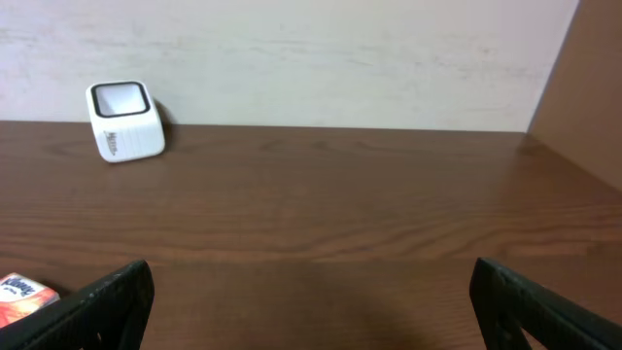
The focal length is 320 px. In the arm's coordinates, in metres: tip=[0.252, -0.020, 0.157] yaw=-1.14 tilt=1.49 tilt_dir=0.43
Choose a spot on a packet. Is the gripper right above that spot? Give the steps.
Packet: at (24, 296)
Going straight down, the gripper lands: below the picture
Gap right in the picture ~ -0.207 m
Gap up in the picture ~ 0.091 m
Picture right, in the arm's axes = (cos(yaw), sin(yaw)) = (cos(-1.14), sin(-1.14)) = (0.418, -0.909)
Picture up, in the arm's axes = (-sin(yaw), cos(yaw)) = (0.909, 0.418)
Move = gap right * picture right + gap up * picture up = -0.207 * (0.418, -0.909) + 0.091 * (0.909, 0.418) = (-0.004, 0.226) m
Target = tip + move = (0.252, -0.020) + (-0.004, 0.226) = (0.248, 0.206) m
Distance to move = sqrt((-0.004)**2 + 0.226**2) = 0.226 m
Lined up (within 0.02 m)? 0.226 >= 0.02, so no
